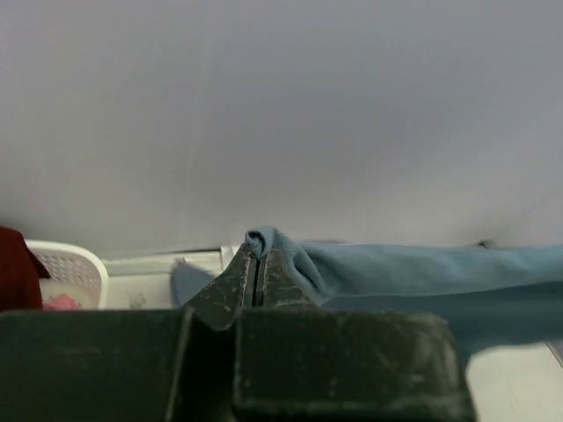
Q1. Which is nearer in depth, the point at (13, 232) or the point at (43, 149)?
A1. point at (43, 149)

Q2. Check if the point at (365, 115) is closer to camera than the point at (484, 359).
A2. Yes

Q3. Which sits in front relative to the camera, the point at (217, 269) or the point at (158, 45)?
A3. point at (158, 45)

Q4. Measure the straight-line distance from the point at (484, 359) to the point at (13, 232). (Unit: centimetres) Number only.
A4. 85.0

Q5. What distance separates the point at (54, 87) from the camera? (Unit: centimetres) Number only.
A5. 36.4

